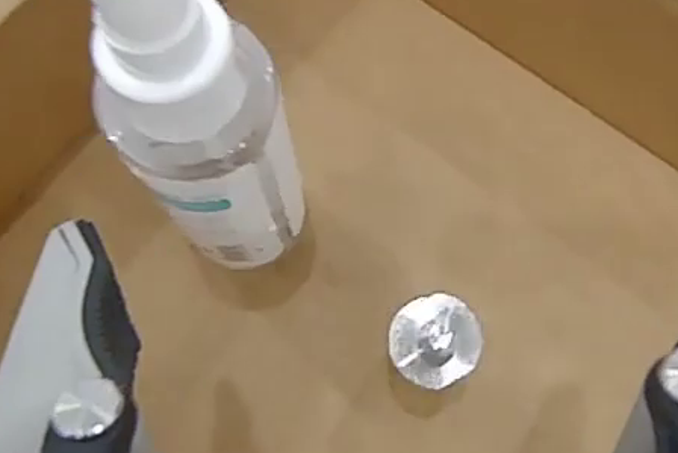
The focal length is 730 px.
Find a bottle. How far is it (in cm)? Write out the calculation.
Position in the image: (185, 85)
Opposite edges: (117, 147), (252, 33)
Span in pixels = √((252 - 117)² + (147 - 33)²) = 177 px
Actual span ≈ 3.6 cm
Distance from the camera = focal length · actual span / span in pixels = 730 · 3.6 / 177 = 14.8 cm
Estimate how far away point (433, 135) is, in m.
0.255
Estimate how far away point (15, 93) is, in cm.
21.1
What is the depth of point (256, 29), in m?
0.265
